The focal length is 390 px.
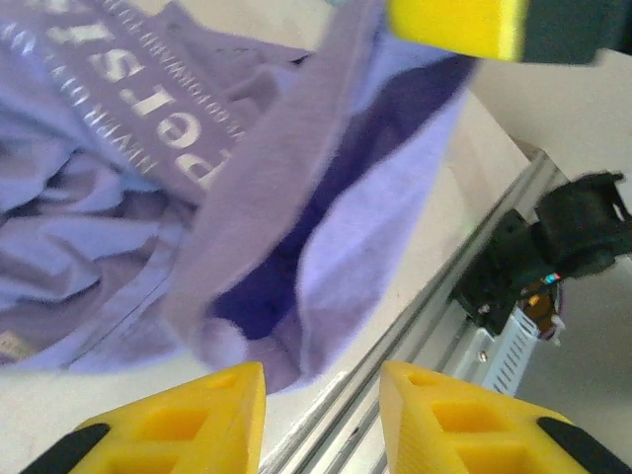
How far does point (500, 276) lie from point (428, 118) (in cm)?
36.2

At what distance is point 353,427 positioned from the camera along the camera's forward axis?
0.992 feet

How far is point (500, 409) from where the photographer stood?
67 mm

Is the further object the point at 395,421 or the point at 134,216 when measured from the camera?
the point at 134,216

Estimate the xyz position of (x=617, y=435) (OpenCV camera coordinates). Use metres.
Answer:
(0.349, 0.232, 0.447)

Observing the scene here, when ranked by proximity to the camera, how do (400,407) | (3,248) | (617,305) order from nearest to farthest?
(400,407)
(3,248)
(617,305)

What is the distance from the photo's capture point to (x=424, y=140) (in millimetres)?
139

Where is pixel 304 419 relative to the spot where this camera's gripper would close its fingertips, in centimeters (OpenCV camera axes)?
(-1.0, 10.1, 19.5)

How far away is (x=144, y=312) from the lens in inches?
10.27

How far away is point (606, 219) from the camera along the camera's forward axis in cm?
34.4

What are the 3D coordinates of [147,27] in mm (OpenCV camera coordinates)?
(-124, -153, 282)

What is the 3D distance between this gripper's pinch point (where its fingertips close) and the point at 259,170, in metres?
0.07

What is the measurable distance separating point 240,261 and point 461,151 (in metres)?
0.50

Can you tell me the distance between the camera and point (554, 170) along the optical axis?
2.148ft

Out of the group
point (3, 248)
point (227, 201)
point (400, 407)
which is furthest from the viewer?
point (3, 248)

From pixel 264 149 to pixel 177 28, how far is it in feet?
1.03

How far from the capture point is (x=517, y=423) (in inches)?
2.47

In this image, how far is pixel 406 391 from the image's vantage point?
0.243 ft

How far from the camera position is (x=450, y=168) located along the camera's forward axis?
0.51 meters

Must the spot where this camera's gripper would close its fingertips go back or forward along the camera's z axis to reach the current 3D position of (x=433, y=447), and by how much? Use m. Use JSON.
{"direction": "back", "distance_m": 0.036}

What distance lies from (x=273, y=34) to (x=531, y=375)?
1.604 ft

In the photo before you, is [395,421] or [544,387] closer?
[395,421]

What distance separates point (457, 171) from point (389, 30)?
430mm

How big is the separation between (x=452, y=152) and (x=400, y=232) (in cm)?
41.2

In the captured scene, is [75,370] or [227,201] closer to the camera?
[227,201]

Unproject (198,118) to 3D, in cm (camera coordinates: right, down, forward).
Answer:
(-8.9, -9.0, 29.5)

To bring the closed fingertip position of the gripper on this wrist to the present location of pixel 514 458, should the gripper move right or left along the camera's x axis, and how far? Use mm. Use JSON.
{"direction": "right", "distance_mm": 29}
